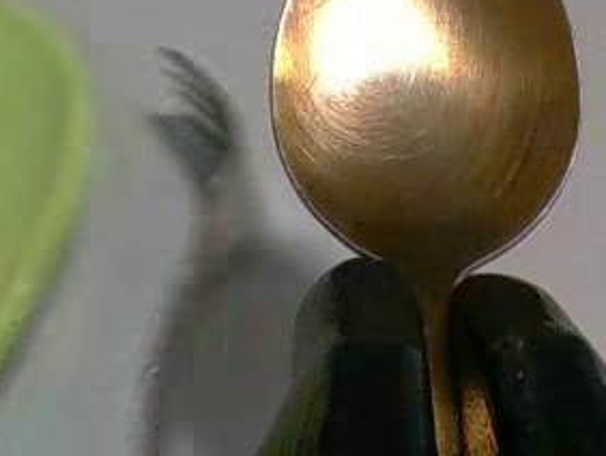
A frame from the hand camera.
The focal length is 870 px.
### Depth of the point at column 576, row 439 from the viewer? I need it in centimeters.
6.5 centimeters

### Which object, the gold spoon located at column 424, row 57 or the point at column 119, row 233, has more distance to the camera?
The point at column 119, row 233

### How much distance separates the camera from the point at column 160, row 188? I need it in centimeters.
17.8 centimeters

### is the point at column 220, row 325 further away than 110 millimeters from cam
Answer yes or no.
Yes

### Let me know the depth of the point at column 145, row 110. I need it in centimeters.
19.3 centimeters

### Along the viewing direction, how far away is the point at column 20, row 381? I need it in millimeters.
150 millimeters

